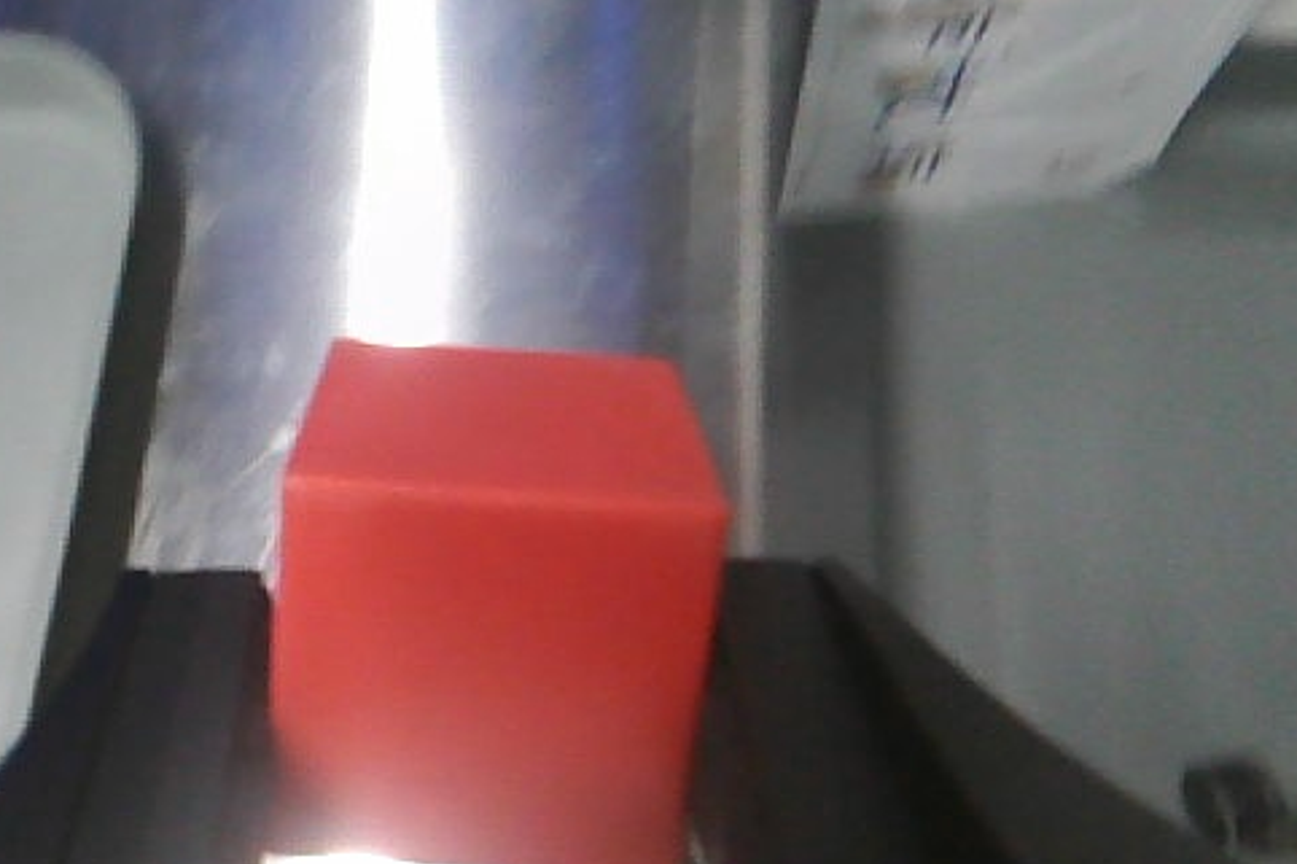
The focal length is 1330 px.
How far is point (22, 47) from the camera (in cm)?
27.2
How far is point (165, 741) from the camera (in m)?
0.090
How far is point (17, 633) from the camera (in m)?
0.245
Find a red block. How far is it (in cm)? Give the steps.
Location: (507, 518)
Edges: (279, 587), (710, 626)
Apparent span = √((710 - 279)² + (626 - 587)²) = 433 px
Physical span ≈ 3.2 cm
Depth = focal length × physical span / apparent span = 1330 × 3.2 / 433 = 9.8 cm
